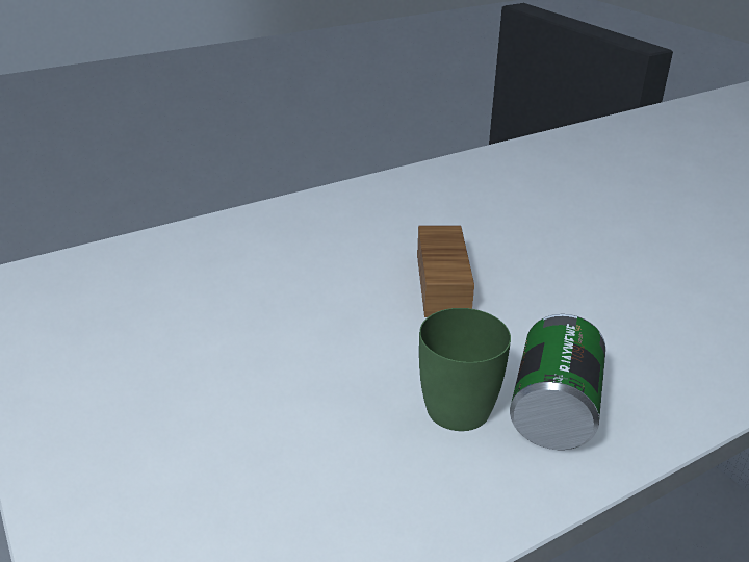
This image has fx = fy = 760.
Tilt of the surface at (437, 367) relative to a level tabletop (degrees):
89 deg
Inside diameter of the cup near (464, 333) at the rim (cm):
8 cm
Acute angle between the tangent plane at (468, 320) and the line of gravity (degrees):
1 deg
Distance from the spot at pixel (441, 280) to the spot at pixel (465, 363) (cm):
19 cm
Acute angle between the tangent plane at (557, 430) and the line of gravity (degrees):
0 deg
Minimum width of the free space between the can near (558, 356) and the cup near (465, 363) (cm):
1 cm
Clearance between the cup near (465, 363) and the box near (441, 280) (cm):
11 cm
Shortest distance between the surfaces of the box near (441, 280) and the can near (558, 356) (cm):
10 cm
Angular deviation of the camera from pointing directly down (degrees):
57 deg
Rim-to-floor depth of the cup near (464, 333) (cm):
8 cm
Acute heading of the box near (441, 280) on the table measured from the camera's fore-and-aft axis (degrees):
1 deg
